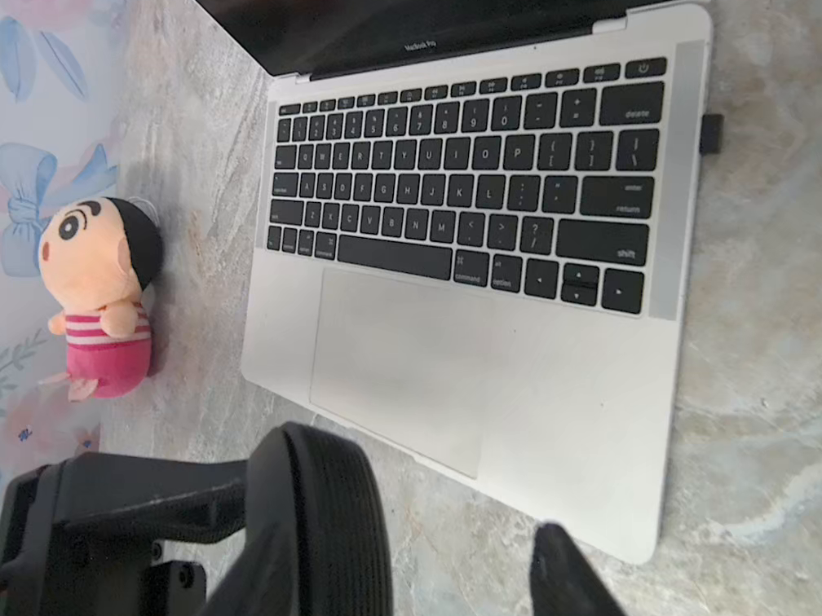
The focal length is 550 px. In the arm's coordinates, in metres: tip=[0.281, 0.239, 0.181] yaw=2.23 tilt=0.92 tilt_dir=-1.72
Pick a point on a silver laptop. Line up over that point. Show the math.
Silver laptop: pixel (514, 397)
Spot straight below the gripper: (419, 554)
Gap right in the picture ≈ -0.085 m, after correcting for the viewing angle (in raw pixels, the point is right of the landing spot)
Gap up in the picture ≈ 0.005 m
Picture right, in the arm's axes = (cos(yaw), sin(yaw)) = (cos(2.23), sin(2.23)) = (-0.612, 0.790)
Picture up, in the arm's axes = (-sin(yaw), cos(yaw)) = (-0.790, -0.612)
Move = gap right × picture right + gap up × picture up = -0.085 × (-0.612, 0.790) + 0.005 × (-0.790, -0.612) = (0.048, -0.070) m
New position = tip + move = (0.281, 0.239) + (0.048, -0.070) = (0.329, 0.169) m
Length of the move = √(0.048² + (-0.070)²) = 0.085 m
Lined up before the move (within 0.02 m)? 0.085 ≥ 0.02, so no
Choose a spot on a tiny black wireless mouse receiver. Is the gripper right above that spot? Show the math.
Tiny black wireless mouse receiver: pixel (713, 135)
Spot straight below the gripper: (419, 554)
Gap right in the picture ≈ 0.012 m
Gap up in the picture ≈ 0.110 m
Picture right, in the arm's axes = (cos(yaw), sin(yaw)) = (cos(2.23), sin(2.23)) = (-0.612, 0.790)
Picture up, in the arm's axes = (-sin(yaw), cos(yaw)) = (-0.790, -0.612)
Move = gap right × picture right + gap up × picture up = 0.012 × (-0.612, 0.790) + 0.110 × (-0.790, -0.612) = (-0.094, -0.058) m
New position = tip + move = (0.281, 0.239) + (-0.094, -0.058) = (0.187, 0.181) m
Length of the move = √((-0.094)² + (-0.058)²) = 0.110 m
Lined up (within 0.02 m)? 0.110 ≥ 0.02, so no
